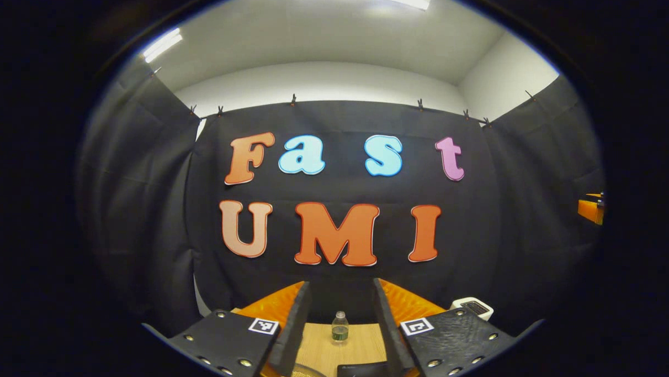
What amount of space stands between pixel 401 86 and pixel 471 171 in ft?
4.21

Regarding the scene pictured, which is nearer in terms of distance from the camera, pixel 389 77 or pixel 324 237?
pixel 324 237

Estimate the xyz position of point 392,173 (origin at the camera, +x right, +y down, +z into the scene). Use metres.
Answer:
(0.230, -0.069, 0.671)

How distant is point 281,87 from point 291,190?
1.38 m

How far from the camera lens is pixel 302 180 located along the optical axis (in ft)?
2.31

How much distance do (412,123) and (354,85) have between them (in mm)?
989

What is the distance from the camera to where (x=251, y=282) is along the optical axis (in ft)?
2.13

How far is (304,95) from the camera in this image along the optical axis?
138.4 centimetres

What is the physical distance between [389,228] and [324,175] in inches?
13.60

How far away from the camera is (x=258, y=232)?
671mm

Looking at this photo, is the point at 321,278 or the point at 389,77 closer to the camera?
the point at 321,278

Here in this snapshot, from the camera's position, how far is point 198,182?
2.444ft

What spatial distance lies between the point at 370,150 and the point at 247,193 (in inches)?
22.75

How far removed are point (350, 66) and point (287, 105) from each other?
112.6 cm

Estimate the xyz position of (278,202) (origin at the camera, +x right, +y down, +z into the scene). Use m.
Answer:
(-0.228, 0.064, 0.690)

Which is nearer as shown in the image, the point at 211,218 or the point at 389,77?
the point at 211,218

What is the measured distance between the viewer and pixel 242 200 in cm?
71.4

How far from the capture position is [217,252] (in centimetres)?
70.5

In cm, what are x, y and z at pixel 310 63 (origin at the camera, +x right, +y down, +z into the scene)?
(-26.2, -148.7, 140.5)

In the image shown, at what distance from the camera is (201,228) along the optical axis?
0.70 m

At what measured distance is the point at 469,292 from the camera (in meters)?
0.44
